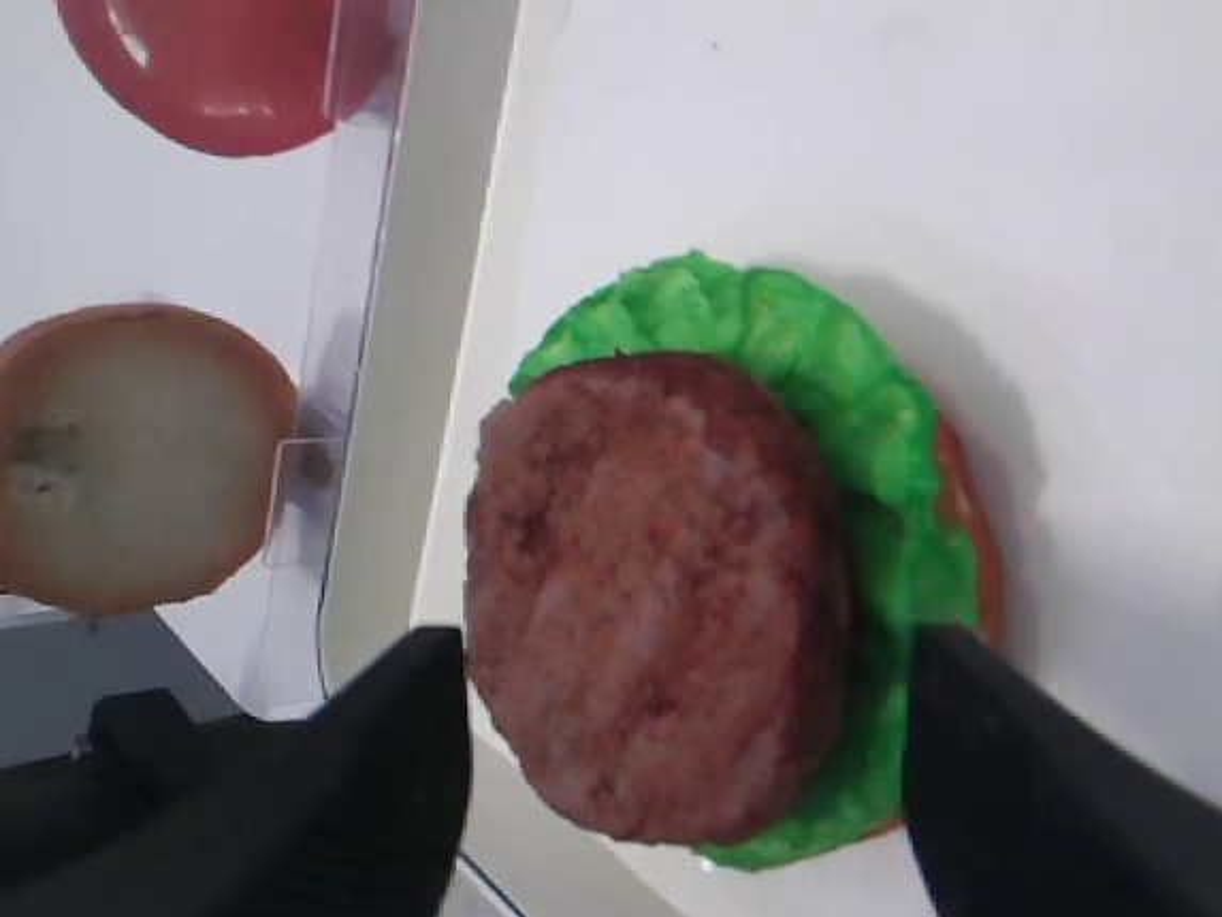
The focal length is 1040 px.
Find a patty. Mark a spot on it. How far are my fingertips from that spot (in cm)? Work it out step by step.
Where the fingertips would meet: at (684, 692), depth ~ 12.2 cm
Patty: at (655, 591), depth ~ 16.2 cm
Forward = object depth - fingertip depth = 16.2 - 12.2 = 4.0 cm
Right of the fingertips ~ -0.5 cm
Down from the fingertips ~ -0.8 cm
Straight-line distance = sqrt(forward**2 + right**2 + down**2) = sqrt(4.0**2 + (-0.5)**2 + (-0.8)**2) = 4.1 cm
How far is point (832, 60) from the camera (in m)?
0.20
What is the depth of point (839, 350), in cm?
17.7
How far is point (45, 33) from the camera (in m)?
0.49
